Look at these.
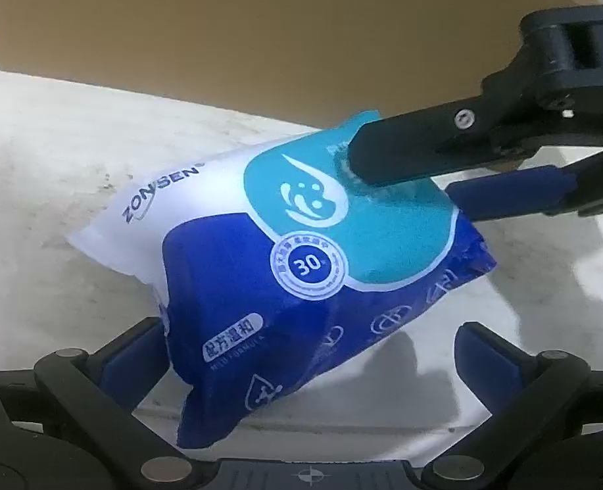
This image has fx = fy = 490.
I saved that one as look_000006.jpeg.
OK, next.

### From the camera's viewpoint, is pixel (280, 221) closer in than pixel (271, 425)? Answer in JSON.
{"value": true}

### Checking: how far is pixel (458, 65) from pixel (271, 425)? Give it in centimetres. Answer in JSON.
{"value_cm": 16.1}

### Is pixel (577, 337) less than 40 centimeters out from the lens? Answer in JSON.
{"value": true}

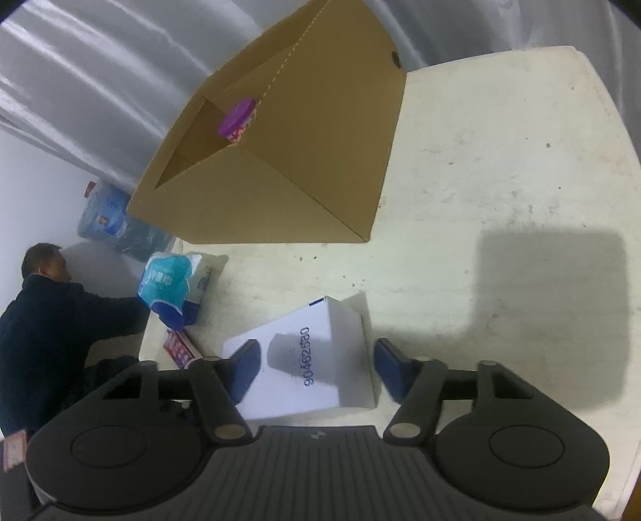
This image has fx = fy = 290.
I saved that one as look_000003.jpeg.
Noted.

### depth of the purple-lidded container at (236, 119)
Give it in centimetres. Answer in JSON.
{"value_cm": 31.6}

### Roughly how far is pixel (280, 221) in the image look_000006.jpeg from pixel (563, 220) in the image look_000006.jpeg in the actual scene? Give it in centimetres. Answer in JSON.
{"value_cm": 19.4}

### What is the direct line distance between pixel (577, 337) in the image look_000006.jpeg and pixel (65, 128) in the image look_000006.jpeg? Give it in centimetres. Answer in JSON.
{"value_cm": 25.9}

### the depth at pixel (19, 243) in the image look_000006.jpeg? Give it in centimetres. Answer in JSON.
{"value_cm": 16.9}

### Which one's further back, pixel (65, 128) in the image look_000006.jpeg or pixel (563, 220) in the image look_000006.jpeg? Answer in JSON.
{"value": "pixel (563, 220) in the image look_000006.jpeg"}

